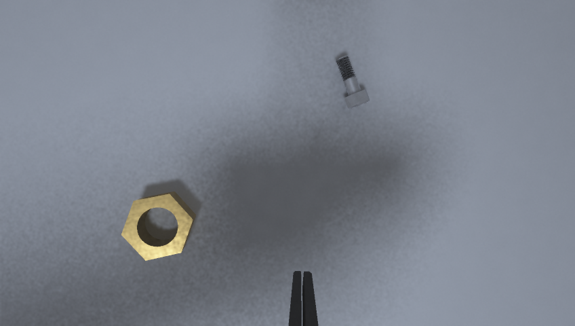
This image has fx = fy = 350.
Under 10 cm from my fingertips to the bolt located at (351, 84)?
No.
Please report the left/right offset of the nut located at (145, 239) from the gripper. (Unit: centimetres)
I'd say 9.9 cm to the left.
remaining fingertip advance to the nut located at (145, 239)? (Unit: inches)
About 3.1 in.
